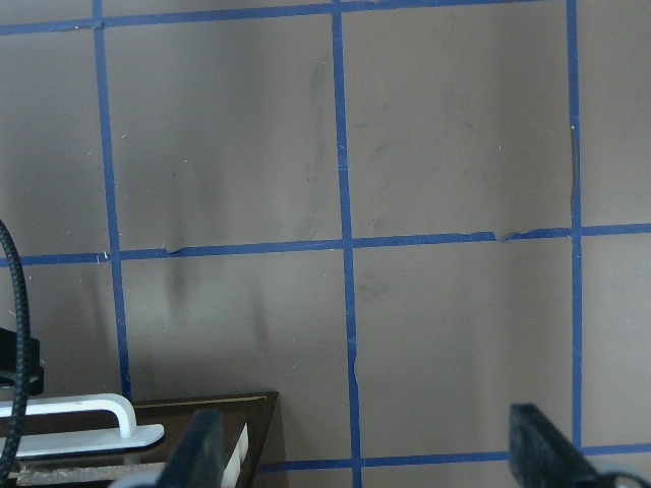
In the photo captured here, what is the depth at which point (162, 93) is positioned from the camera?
0.485 meters

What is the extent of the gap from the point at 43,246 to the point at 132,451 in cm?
24.8

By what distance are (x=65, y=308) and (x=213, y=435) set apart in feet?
1.456

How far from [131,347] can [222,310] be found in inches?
4.16

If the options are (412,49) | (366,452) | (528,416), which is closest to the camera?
(528,416)

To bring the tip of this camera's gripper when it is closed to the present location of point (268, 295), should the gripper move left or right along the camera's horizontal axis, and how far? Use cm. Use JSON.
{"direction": "left", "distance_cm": 7.5}

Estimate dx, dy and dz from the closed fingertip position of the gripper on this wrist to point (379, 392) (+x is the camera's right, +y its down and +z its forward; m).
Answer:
(0.045, 0.100, 0.348)

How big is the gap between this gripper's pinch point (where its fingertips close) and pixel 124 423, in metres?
0.292

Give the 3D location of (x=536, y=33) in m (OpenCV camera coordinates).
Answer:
(0.213, -0.216, 0.478)

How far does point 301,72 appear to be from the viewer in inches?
18.99

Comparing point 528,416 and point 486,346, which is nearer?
point 528,416

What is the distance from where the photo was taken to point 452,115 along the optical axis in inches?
19.09

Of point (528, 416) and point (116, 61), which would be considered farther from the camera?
point (116, 61)

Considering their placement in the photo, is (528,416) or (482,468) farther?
(482,468)

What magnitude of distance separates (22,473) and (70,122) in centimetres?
33.0

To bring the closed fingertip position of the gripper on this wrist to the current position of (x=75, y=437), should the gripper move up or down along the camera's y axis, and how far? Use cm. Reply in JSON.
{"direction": "down", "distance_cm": 9.8}

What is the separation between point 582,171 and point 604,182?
0.087 ft

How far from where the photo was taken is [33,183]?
0.493 metres

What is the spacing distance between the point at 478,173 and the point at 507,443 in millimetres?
293

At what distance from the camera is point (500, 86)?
0.482 metres

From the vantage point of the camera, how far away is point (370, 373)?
0.506 metres

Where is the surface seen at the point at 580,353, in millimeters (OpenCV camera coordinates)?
(270, 115, 503)

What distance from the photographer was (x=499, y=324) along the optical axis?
0.501 meters

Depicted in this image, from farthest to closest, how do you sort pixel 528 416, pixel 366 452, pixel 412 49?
pixel 366 452 → pixel 412 49 → pixel 528 416

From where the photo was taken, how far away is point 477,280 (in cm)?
49.8

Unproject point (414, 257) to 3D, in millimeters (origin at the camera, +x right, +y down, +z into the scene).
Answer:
(92, 12, 497)

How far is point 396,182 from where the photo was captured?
1.610ft
